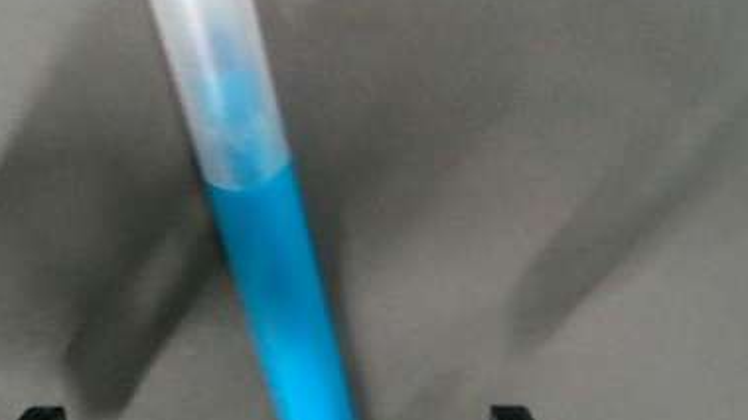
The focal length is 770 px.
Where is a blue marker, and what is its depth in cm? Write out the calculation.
Pixel: (291, 322)
Edge pixels: (230, 265), (311, 242)
Apparent size = √((311 − 230)² + (265 − 242)²) = 84 px
Actual size ≈ 1.6 cm
Depth = focal length × actual size / apparent size = 770 × 1.6 / 84 = 14.7 cm
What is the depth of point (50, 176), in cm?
13.5
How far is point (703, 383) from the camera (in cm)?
19.5
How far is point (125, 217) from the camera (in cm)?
14.1
